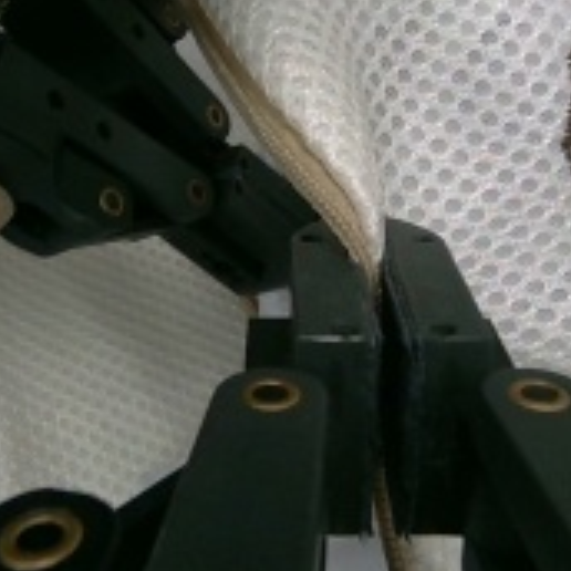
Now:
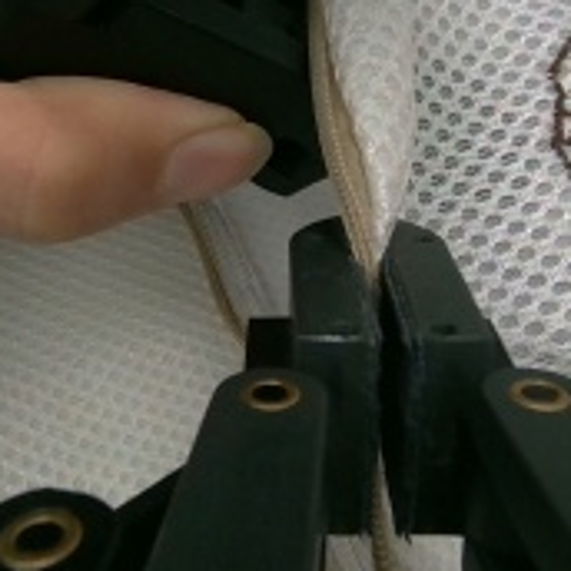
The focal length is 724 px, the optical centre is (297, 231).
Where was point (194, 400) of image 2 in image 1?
hidden
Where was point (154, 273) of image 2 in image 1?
[195, 319]
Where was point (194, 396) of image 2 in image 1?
hidden
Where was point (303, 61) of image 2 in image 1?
moved
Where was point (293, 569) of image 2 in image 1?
on the gripper
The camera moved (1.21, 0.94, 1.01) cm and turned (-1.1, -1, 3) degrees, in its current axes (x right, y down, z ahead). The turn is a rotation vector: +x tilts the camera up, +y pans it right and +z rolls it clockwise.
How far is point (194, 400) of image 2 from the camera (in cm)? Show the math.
Match in image 1: hidden, so can't triangulate
Estimated depth ≈ 14.9 cm
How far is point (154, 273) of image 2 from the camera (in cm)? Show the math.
Match in image 1: (195, 319)
Lens distortion: small
Corrected for the turn = (195, 319) rotated by (1.1, 1, -3) degrees = (212, 310)
Disparity in x = 212 - 154 = 58 px
Pixels from centre = 212 - 297 = -85 px
Depth = (focal length * move right - pixels from centre * move ahead) / disparity = (724 * 1.21 - (-85) * 1.01) / 58 = (876.04 - (-85.85)) / 58 = 961.89 / 58 = 16.6 cm
